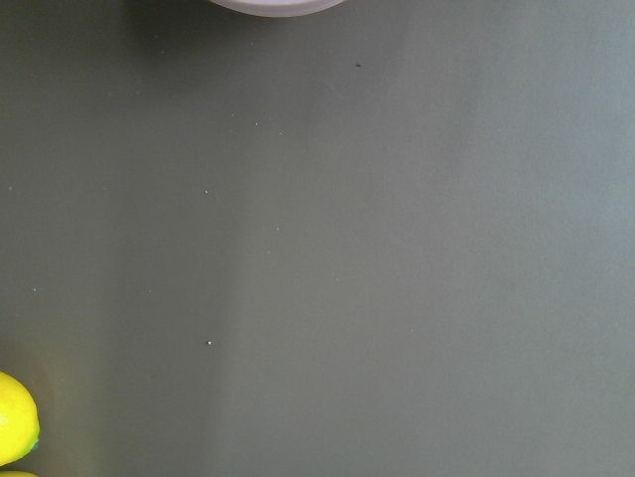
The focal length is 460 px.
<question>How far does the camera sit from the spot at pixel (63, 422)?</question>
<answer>0.36m.</answer>
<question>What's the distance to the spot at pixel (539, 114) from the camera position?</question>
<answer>0.34m.</answer>
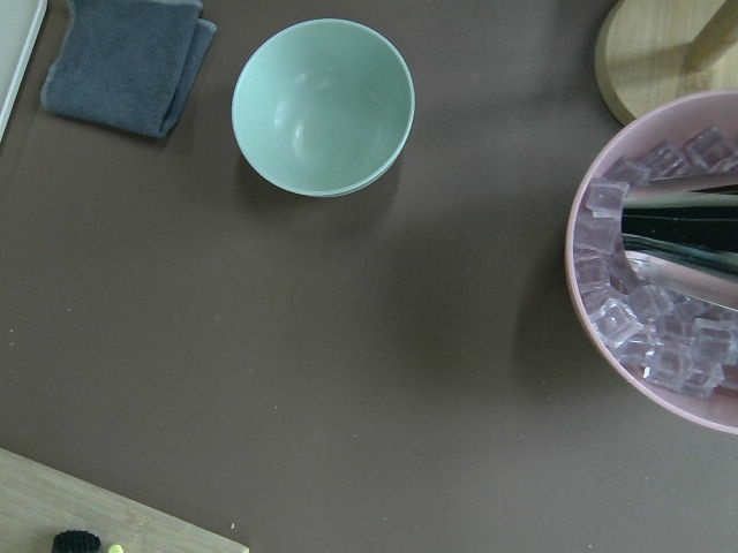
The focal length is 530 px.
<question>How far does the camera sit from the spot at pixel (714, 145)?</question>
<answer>0.34m.</answer>
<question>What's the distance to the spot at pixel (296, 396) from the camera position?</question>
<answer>0.42m.</answer>
